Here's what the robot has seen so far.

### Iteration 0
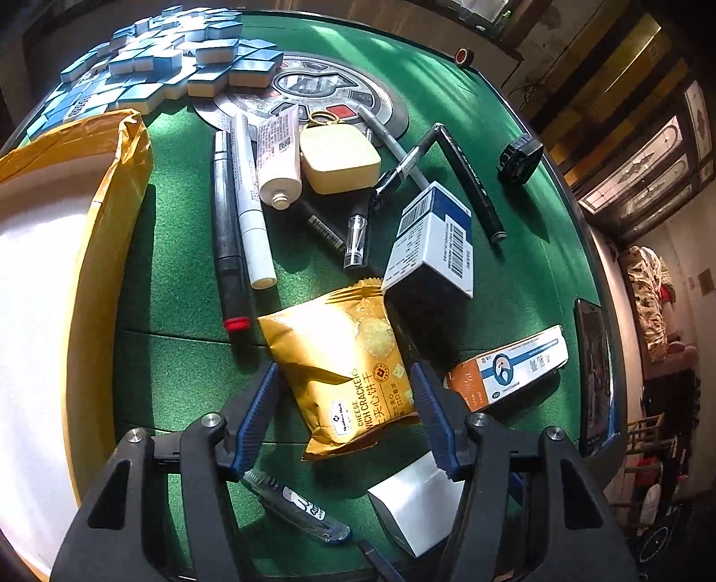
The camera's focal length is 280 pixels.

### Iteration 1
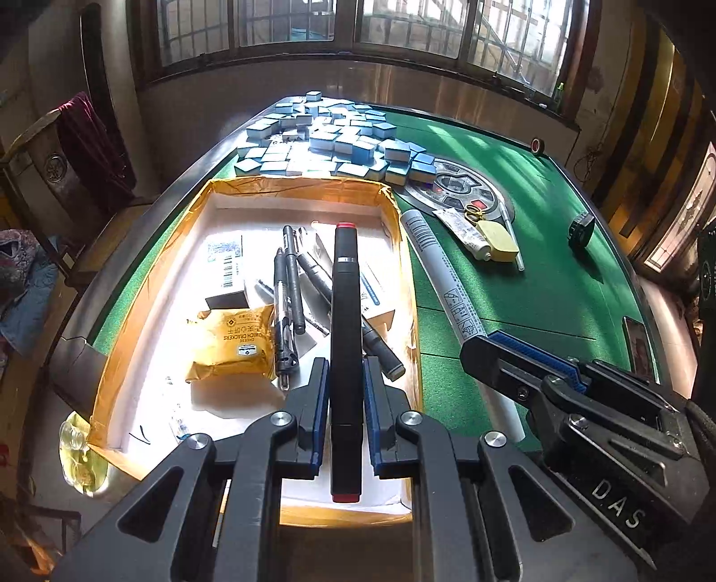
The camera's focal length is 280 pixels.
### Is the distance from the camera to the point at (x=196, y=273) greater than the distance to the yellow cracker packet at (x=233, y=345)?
Yes

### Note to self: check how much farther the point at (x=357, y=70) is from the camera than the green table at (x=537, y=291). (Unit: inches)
About 30.7 in

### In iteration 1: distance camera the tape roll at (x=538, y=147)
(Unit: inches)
About 23.1 in

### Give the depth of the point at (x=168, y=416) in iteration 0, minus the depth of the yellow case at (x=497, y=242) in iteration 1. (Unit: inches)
-7.7 in

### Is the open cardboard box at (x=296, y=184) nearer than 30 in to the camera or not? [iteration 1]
Yes

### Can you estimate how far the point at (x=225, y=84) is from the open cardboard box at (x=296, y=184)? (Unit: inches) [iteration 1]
About 63.8 in

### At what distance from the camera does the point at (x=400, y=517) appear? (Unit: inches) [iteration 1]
About 5.4 in

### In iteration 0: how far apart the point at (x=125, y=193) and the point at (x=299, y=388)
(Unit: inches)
About 5.1 in

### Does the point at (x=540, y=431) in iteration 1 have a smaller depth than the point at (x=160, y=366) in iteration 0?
Yes

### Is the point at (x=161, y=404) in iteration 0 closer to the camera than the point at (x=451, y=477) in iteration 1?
No

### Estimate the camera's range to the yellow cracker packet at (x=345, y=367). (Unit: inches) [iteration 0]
About 4.7 in

